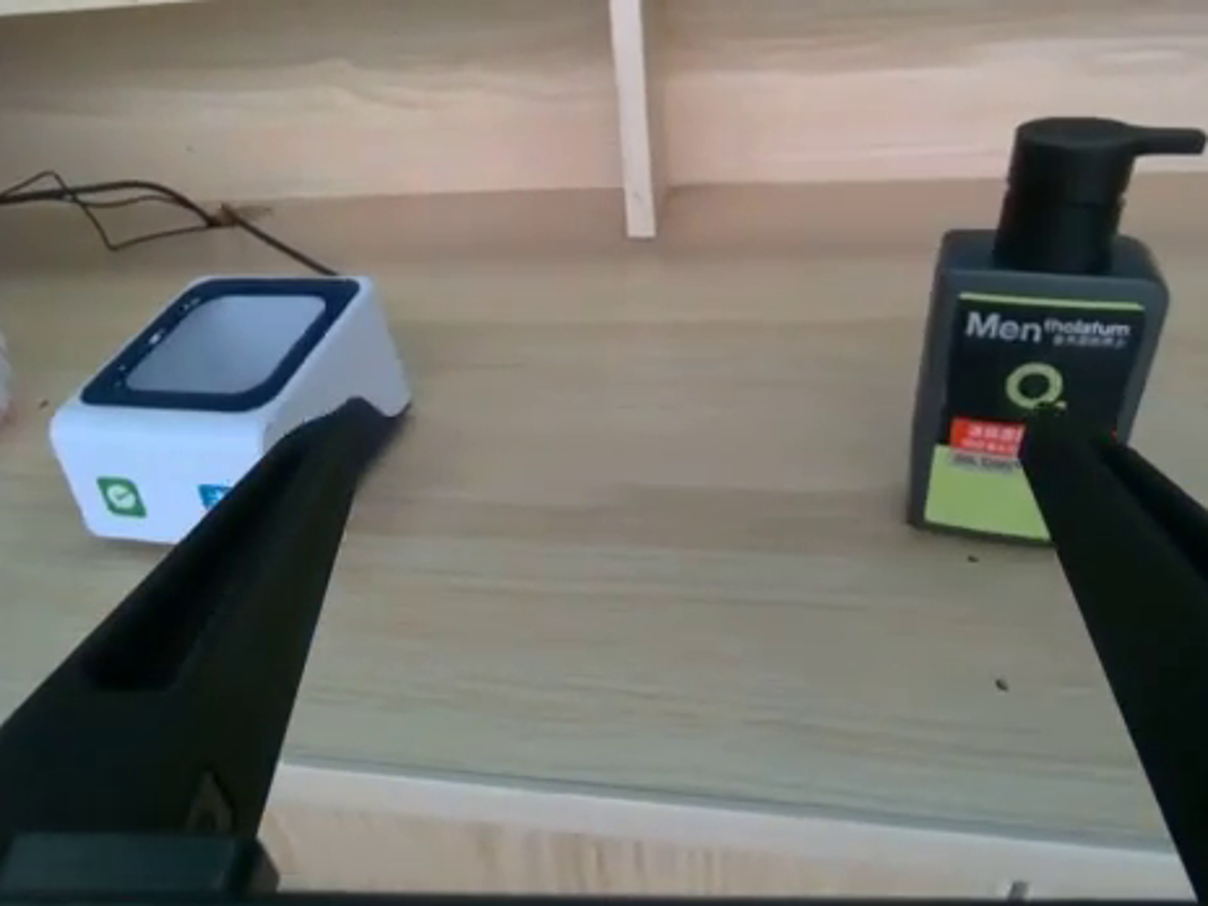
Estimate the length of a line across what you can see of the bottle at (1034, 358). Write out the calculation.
Real size ≈ 13.5 cm
Opposite edges: (994, 535), (1091, 117)
Apparent size = √((1091 − 994)² + (535 − 117)²) = 429 px
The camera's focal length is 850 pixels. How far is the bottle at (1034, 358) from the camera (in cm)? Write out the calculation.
Distance = focal length × real size ÷ apparent size = 850 × 13.5 ÷ 429 = 26.7 cm
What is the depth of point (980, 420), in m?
0.273
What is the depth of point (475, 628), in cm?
29.9
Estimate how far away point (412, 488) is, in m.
0.361
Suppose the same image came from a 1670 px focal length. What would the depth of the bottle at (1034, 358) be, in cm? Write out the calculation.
Distance = focal length × real size ÷ apparent size = 1670 × 13.5 ÷ 429 = 52.6 cm
